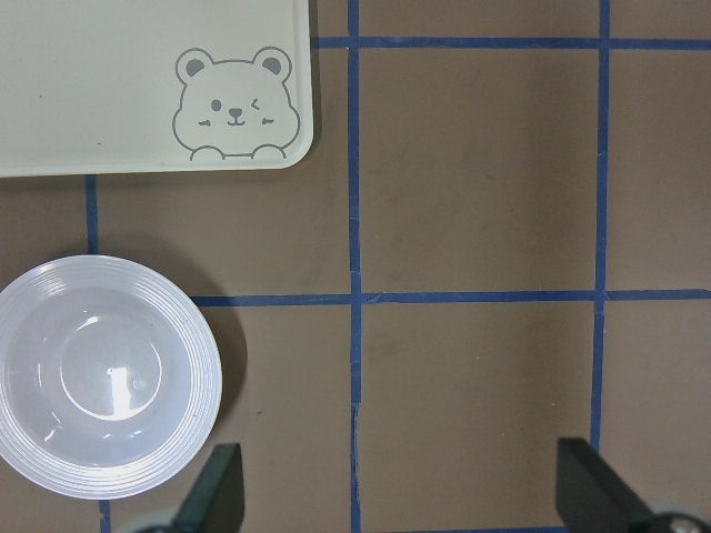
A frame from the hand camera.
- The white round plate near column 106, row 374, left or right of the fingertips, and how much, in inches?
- 9.8in left.
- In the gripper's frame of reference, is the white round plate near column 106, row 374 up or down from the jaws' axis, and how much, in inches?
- 3.1in down.
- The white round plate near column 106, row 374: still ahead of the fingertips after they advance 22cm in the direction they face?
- Yep.
